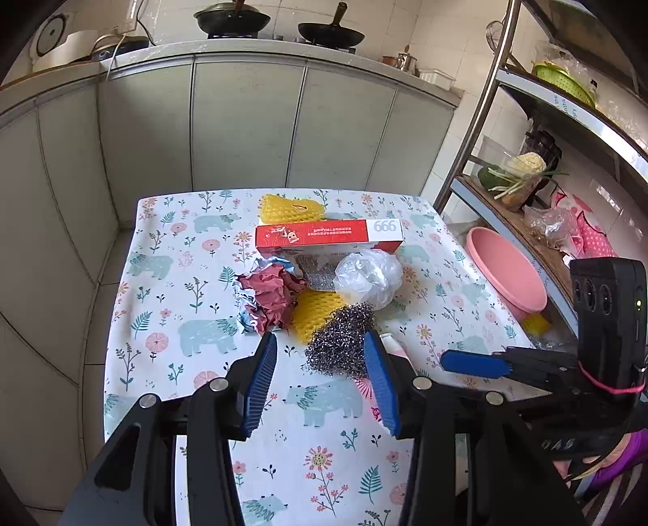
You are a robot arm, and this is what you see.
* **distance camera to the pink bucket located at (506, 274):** 485 millimetres
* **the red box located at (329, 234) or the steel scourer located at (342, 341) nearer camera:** the steel scourer
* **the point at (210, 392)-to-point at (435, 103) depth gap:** 801 millimetres
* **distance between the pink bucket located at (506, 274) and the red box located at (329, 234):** 511 millimetres
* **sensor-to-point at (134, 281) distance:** 212 millimetres
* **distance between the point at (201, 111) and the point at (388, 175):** 894 millimetres
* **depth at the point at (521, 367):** 135 millimetres
